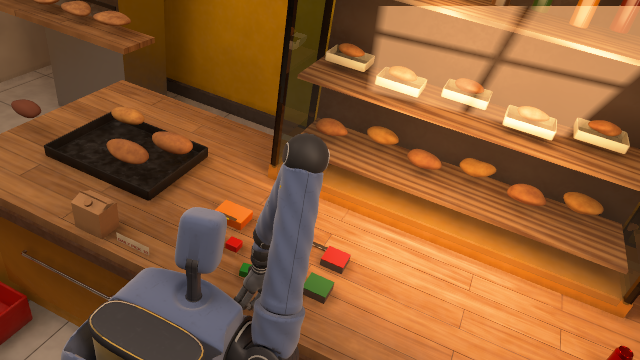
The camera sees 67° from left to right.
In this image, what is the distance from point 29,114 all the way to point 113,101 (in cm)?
55.4

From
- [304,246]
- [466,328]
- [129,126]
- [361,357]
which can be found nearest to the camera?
[304,246]

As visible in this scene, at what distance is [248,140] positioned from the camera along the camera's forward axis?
2728 mm

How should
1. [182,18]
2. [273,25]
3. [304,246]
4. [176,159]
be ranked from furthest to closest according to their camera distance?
[182,18] → [273,25] → [176,159] → [304,246]

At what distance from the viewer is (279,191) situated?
1.247 m

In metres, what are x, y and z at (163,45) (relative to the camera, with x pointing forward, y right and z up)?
(4.163, -1.340, 1.152)

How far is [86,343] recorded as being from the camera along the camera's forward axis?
1.219 meters

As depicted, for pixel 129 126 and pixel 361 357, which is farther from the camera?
pixel 129 126

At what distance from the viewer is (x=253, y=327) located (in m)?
1.272

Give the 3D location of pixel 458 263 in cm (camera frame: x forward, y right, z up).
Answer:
(215.7, 61.5, -37.0)

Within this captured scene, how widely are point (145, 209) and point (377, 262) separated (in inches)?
40.96

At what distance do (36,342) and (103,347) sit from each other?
1.728 meters

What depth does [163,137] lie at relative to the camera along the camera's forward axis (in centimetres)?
229.8

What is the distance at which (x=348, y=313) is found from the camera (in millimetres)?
1838

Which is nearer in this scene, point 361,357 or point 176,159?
point 361,357

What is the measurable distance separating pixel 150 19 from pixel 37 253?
2299 mm

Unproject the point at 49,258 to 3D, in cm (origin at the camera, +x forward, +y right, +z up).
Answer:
(226.3, -125.9, -36.5)

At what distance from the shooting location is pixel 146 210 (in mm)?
2135

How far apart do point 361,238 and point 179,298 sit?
3.531 ft

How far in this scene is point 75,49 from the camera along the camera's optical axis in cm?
394.3

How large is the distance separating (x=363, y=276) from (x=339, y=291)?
0.460ft

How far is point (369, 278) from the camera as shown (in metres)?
2.002

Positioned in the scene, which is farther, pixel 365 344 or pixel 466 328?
pixel 466 328
